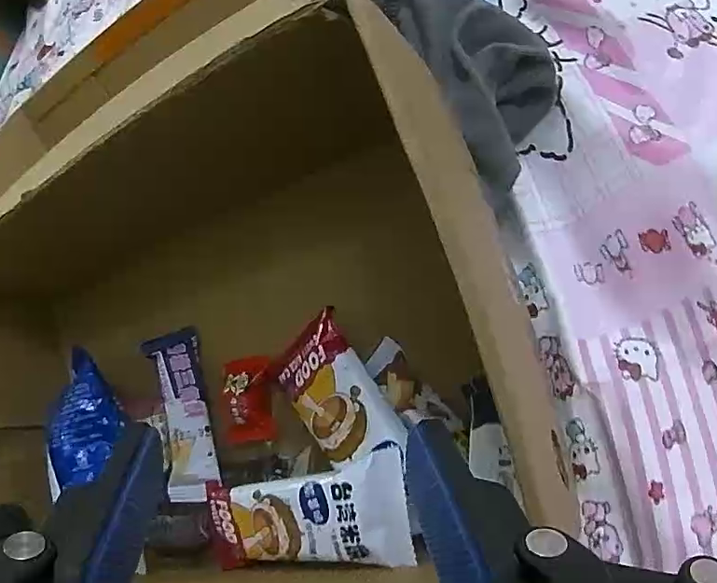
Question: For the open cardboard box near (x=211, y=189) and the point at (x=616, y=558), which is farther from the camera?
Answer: The open cardboard box near (x=211, y=189).

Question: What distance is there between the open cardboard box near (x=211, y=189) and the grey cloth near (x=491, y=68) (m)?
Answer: 0.143 metres.

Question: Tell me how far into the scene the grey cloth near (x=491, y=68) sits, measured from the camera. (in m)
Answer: 0.250 metres.

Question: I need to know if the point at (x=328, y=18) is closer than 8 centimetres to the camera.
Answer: No.

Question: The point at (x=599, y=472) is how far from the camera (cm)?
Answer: 20.5 centimetres.

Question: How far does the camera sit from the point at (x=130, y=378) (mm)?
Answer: 307 millimetres.

